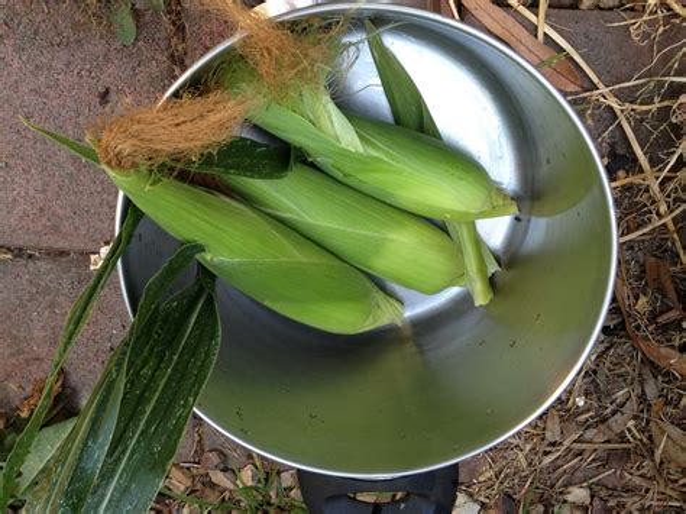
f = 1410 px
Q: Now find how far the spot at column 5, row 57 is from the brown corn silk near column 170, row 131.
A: Approximately 23.1 cm
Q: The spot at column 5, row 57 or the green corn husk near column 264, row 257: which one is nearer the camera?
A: The green corn husk near column 264, row 257
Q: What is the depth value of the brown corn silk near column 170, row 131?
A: Approximately 70.0 cm
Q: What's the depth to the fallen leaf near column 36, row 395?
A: Approximately 92.4 cm
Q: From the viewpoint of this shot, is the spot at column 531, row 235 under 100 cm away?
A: Yes
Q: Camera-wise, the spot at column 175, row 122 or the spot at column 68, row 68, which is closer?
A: The spot at column 175, row 122
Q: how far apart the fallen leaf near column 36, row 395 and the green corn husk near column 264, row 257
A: Approximately 25.9 cm
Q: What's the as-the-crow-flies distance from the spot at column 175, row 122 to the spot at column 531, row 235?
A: Approximately 23.6 cm
